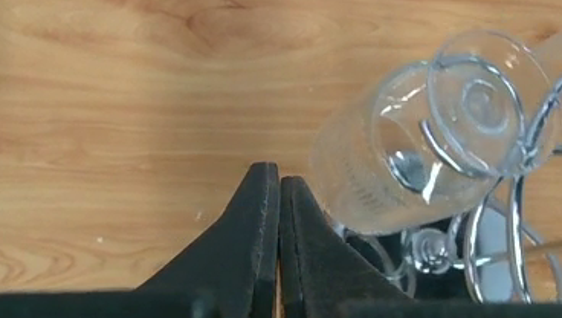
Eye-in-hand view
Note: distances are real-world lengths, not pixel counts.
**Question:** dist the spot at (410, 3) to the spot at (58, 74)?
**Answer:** approx. 27.9 cm

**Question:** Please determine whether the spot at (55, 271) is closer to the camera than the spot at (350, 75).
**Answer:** yes

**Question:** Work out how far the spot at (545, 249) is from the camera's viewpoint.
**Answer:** approx. 49.7 cm

